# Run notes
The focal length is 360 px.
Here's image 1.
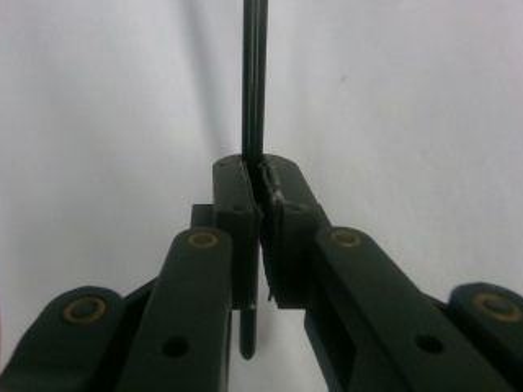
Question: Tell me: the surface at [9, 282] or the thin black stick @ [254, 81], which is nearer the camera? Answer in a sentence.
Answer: The thin black stick @ [254, 81] is closer to the camera.

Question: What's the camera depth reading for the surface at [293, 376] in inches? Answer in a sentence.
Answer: Its depth is about 5.3 in.

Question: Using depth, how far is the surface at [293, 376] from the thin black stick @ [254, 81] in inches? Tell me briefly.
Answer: Just about 4.2 in.

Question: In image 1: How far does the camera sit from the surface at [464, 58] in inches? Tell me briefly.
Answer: Roughly 5.6 in from the viewpoint.

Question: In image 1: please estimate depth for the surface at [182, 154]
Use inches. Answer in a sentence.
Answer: I'd say 5.1 in.

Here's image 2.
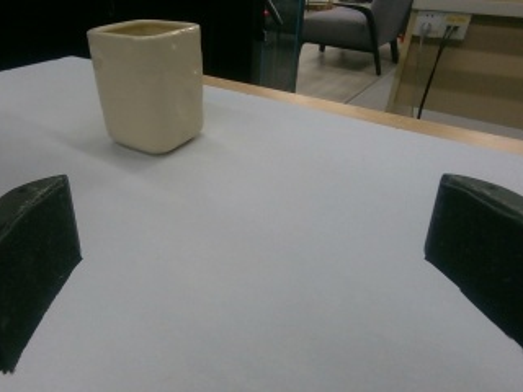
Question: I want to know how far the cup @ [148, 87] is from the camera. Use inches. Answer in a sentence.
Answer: It's roughly 11.6 in from the lens.

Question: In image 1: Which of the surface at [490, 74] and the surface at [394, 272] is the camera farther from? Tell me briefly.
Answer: The surface at [490, 74].

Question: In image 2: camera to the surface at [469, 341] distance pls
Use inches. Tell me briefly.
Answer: Close to 7.4 in.

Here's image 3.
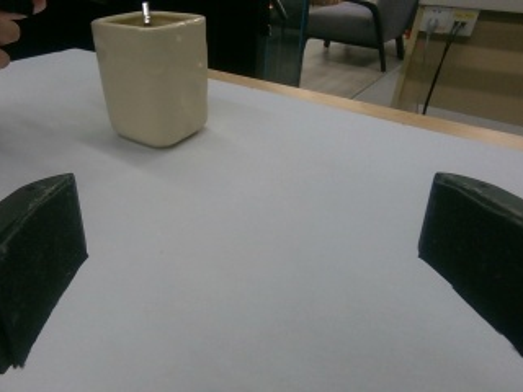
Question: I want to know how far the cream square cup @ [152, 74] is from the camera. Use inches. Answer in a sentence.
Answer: It's 11.3 in away.

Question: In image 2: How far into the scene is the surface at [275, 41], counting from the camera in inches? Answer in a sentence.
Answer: That's 71.3 in.

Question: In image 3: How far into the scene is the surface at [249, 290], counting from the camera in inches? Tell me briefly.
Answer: Around 8.0 in.

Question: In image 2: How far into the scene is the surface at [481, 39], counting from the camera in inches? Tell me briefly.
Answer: Looks like 52.1 in.

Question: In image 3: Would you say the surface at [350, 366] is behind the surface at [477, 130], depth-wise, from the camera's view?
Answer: no

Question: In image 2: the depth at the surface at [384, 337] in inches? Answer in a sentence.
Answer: The surface at [384, 337] sits about 7.4 in away.

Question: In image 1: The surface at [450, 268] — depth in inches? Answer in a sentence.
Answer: I'd estimate 5.6 in.

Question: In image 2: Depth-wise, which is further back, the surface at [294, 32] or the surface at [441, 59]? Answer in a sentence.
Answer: The more distant is the surface at [294, 32].

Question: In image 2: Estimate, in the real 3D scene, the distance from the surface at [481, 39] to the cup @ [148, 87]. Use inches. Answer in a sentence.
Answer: It comes to 55.9 in.

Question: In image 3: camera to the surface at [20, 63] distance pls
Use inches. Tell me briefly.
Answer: Estimated at 22.0 in.

